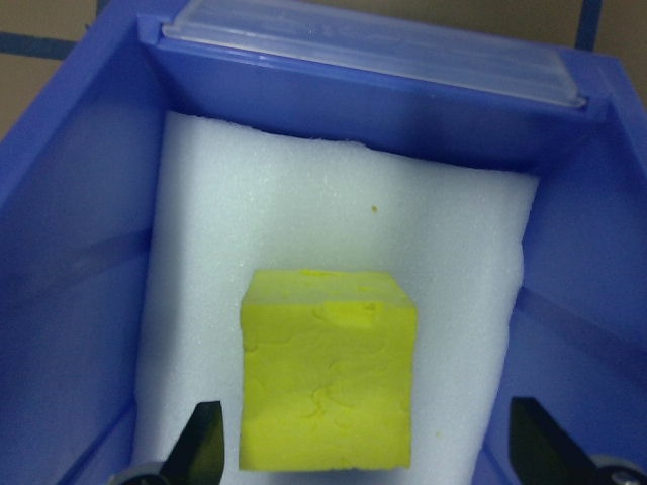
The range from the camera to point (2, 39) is 20.7 centimeters.
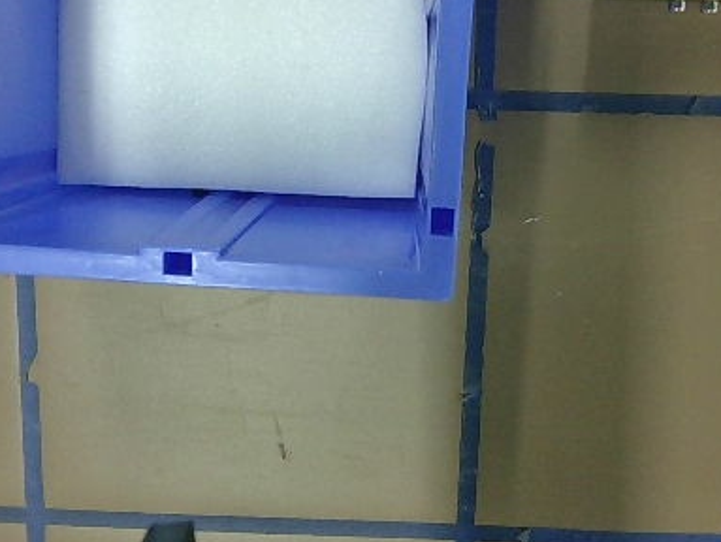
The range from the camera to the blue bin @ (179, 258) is 32.2 centimeters.
